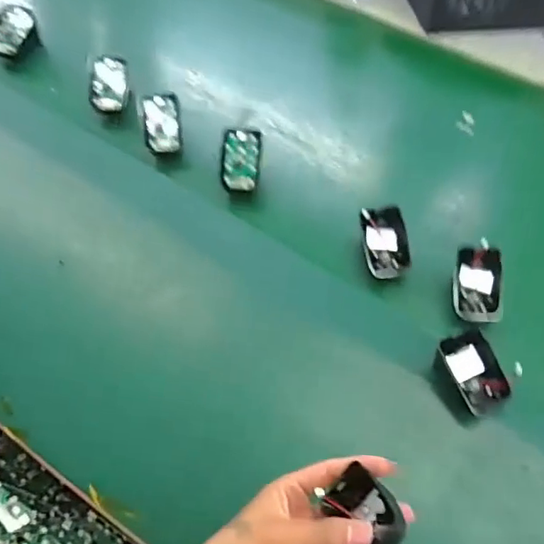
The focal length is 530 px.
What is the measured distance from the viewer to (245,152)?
1.985ft

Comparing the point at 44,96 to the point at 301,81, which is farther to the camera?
the point at 301,81

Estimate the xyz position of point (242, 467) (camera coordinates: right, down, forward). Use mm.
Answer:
(-30, 204, 517)

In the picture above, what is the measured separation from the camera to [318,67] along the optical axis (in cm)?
94.6

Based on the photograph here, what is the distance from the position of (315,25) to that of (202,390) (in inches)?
25.62

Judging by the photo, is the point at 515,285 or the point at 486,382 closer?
the point at 486,382

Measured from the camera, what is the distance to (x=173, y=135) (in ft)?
2.135

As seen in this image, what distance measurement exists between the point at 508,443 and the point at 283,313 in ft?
0.843

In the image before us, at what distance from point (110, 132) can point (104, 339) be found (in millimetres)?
305

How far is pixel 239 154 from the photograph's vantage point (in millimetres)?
603

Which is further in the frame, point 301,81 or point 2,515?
point 301,81

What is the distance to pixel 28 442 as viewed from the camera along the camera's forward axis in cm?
44.2

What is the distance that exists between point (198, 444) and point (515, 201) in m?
0.656

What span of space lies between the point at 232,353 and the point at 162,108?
295 mm

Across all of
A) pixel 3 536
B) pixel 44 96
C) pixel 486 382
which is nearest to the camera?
pixel 486 382

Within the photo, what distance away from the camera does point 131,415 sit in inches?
19.48

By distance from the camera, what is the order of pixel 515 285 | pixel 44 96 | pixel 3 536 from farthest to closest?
pixel 515 285 → pixel 44 96 → pixel 3 536

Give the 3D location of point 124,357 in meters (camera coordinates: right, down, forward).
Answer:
(-0.139, 0.085, 0.503)

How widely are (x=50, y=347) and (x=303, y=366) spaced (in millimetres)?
243

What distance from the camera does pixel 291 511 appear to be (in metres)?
0.327

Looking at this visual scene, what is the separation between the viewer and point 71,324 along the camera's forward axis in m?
0.496

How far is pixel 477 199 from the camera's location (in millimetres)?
920

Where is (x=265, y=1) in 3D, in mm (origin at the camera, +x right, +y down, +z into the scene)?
(-5, -410, 923)
